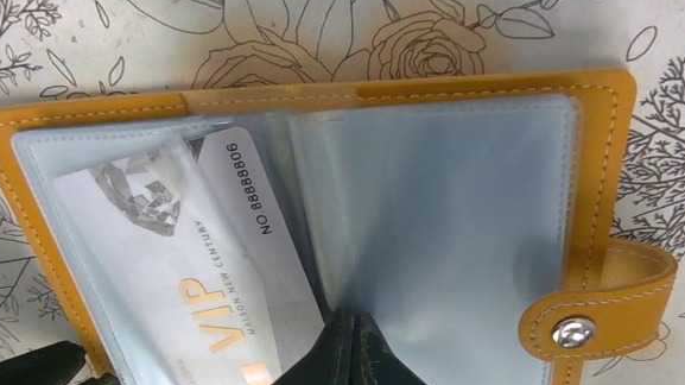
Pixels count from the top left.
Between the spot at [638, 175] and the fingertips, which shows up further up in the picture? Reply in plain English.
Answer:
In the picture, the spot at [638, 175] appears further up.
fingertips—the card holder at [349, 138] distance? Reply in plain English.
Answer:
roughly 55 millimeters
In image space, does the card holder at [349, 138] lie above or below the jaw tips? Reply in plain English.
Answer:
In the image, the card holder at [349, 138] is above the jaw tips.
